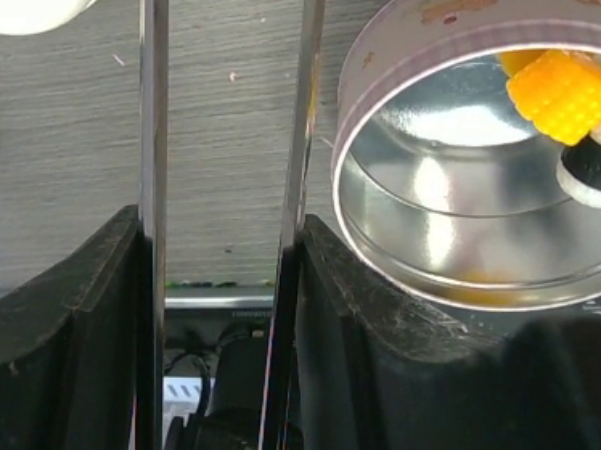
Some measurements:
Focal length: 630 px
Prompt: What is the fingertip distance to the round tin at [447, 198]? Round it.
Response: About 20 cm straight-line.

